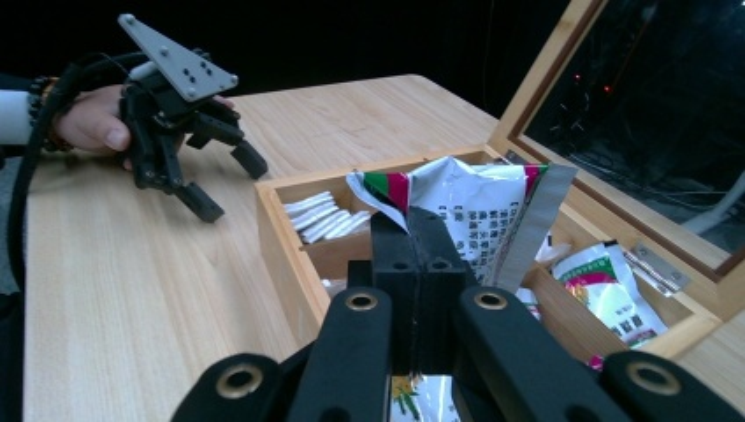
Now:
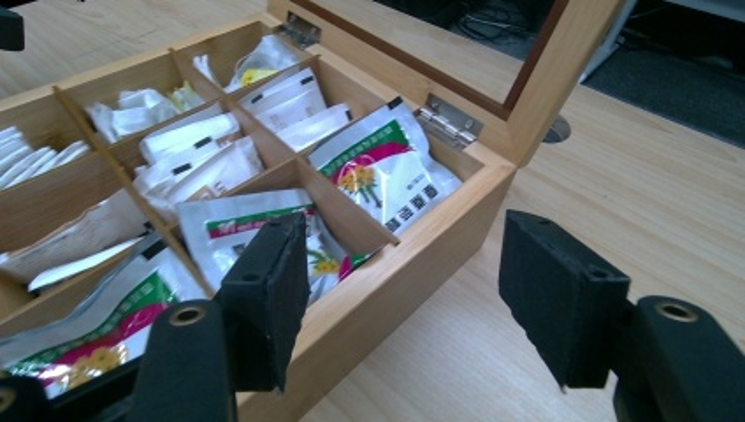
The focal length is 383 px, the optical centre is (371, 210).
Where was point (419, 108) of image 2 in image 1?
[625, 251]
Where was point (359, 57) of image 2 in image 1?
[572, 198]
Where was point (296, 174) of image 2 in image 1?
[532, 279]
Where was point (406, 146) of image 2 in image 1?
[614, 279]
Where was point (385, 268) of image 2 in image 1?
hidden
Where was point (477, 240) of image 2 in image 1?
hidden
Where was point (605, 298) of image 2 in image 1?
on the gripper
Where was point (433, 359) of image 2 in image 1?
out of view
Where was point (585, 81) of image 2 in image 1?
hidden
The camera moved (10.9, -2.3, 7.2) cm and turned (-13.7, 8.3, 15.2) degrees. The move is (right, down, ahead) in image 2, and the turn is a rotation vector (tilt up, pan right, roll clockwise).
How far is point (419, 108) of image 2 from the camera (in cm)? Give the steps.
Match in image 1: (625, 251)
Lens distortion: small
Corrected for the turn = (625, 251) rotated by (13.7, -8.3, -15.2) degrees = (547, 103)
Shift in x = 547 - 419 = 128 px
Pixels from centre = 547 - 371 = 176 px
Depth = (focal length * move right - pixels from centre * move ahead) / shift = (383 * 10.9 - 176 * 7.2) / 128 = (4174.7 - 1267.2) / 128 = 2907.5 / 128 = 22.7 cm
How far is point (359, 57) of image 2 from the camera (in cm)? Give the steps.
Match in image 1: (572, 198)
Lens distortion: small
Corrected for the turn = (572, 198) rotated by (13.7, -8.3, -15.2) degrees = (493, 63)
Shift in x = 493 - 359 = 134 px
Pixels from centre = 493 - 371 = 122 px
Depth = (focal length * move right - pixels from centre * move ahead) / shift = (383 * 10.9 - 122 * 7.2) / 134 = (4174.7 - 878.4) / 134 = 3296.3 / 134 = 24.6 cm
